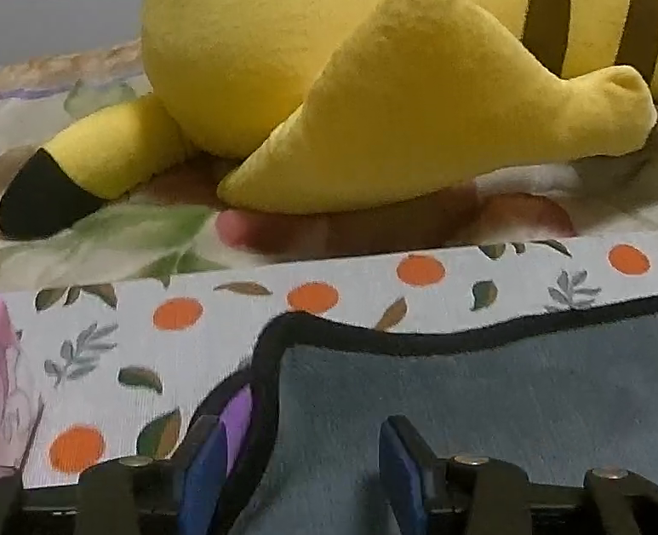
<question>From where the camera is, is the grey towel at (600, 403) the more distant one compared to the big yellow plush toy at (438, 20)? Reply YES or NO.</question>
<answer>NO</answer>
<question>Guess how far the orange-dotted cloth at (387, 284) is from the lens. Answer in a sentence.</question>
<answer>The z-distance from the camera to the orange-dotted cloth at (387, 284) is 26.9 centimetres.</answer>
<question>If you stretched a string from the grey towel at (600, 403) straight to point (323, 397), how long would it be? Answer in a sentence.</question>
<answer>The vector from the grey towel at (600, 403) to point (323, 397) has a length of 9.3 centimetres.</answer>
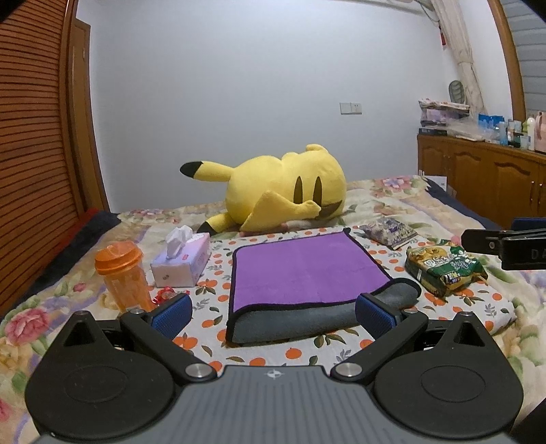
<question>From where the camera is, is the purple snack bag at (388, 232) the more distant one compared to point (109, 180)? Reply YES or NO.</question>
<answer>NO</answer>
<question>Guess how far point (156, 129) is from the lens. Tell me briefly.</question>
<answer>The z-distance from the camera to point (156, 129) is 159.6 centimetres.</answer>
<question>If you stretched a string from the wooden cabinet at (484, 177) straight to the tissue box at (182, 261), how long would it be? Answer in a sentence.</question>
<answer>The vector from the wooden cabinet at (484, 177) to the tissue box at (182, 261) has a length of 160.5 centimetres.</answer>
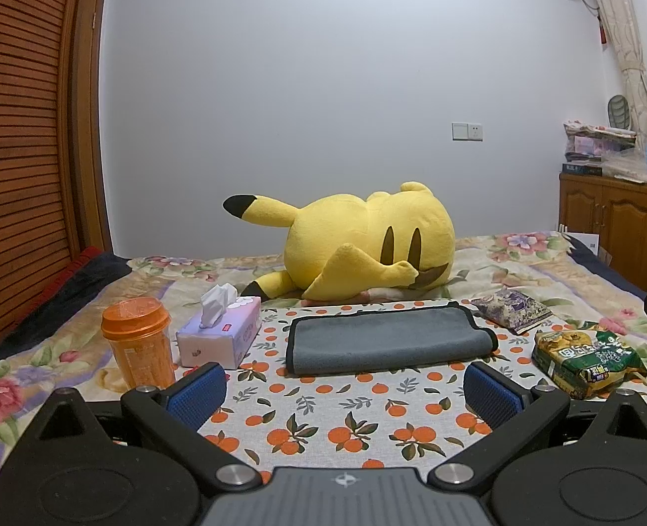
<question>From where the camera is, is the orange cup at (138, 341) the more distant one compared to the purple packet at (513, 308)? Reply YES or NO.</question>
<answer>NO</answer>
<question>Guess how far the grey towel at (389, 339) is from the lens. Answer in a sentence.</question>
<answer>The z-distance from the camera to the grey towel at (389, 339) is 54.1 centimetres.</answer>
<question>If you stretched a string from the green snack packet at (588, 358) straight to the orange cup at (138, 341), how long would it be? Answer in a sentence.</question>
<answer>The vector from the green snack packet at (588, 358) to the orange cup at (138, 341) has a length of 53.2 centimetres.</answer>
